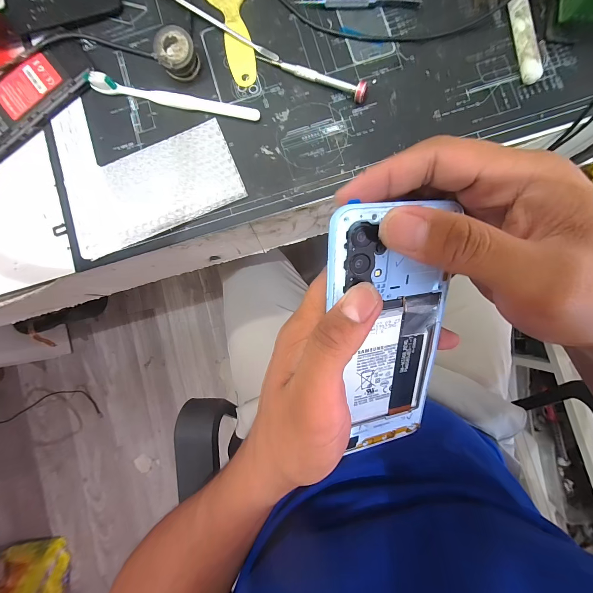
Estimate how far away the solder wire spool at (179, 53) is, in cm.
28.8
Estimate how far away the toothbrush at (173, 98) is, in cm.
29.1
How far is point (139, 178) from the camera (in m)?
0.286
